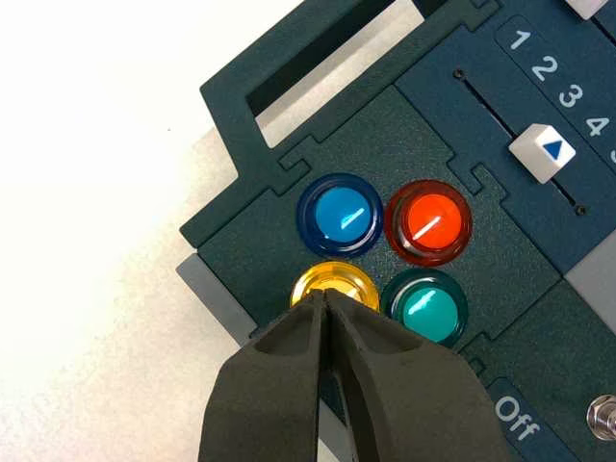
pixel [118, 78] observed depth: 0.24 metres
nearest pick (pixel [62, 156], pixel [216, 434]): pixel [216, 434]
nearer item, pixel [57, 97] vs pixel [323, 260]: pixel [323, 260]
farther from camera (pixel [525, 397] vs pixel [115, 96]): pixel [115, 96]
